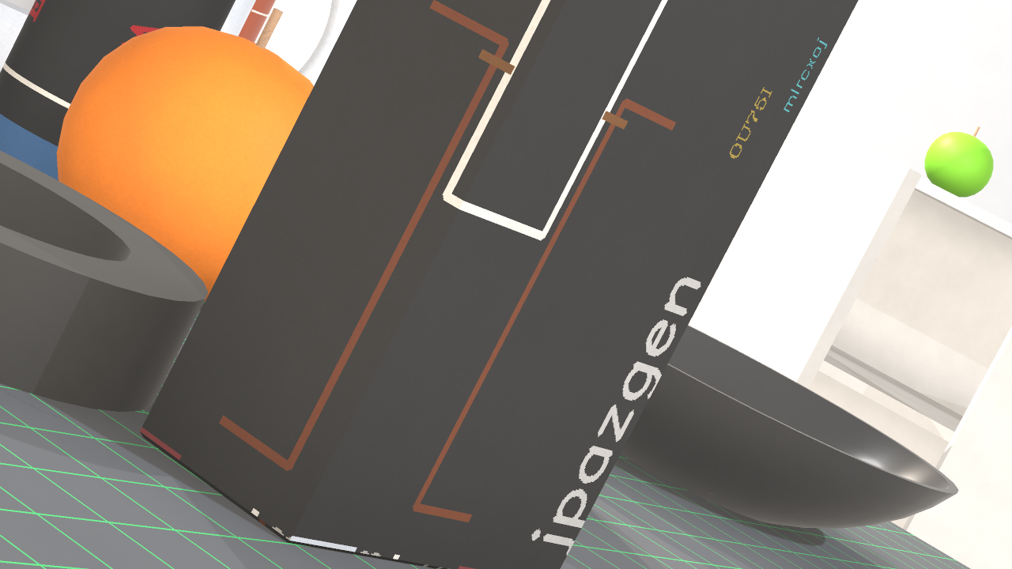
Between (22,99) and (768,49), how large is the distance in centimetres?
25.6

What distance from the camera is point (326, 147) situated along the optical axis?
475 mm

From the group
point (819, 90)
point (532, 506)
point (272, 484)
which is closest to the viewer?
point (272, 484)

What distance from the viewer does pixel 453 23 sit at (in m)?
0.46

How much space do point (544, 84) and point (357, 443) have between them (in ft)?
0.24

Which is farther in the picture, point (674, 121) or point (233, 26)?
point (233, 26)

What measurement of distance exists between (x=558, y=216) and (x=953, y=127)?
430.4cm

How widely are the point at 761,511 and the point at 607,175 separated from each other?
0.29 metres

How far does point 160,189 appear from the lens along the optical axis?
0.61m

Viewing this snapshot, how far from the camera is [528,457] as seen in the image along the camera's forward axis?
1.665 feet

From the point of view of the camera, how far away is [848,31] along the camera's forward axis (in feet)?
15.03

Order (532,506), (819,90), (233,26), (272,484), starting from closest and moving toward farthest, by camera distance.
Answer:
(272,484)
(532,506)
(233,26)
(819,90)

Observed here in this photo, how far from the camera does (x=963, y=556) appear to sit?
206.0 centimetres

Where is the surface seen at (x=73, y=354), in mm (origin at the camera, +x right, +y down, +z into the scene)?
(-79, 13, 479)

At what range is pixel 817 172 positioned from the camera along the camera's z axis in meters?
2.10

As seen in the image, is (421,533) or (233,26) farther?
(233,26)

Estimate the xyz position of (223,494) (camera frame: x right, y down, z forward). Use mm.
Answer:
(-51, 38, 473)

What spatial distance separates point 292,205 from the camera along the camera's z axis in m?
0.48

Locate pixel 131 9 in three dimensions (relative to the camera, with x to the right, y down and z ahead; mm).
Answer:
(-98, -72, 684)

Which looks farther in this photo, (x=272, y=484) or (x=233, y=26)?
(x=233, y=26)

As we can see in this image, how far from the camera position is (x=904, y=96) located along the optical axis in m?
4.65

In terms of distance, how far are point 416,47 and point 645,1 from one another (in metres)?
0.04

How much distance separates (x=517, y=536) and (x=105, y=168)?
15.9 cm
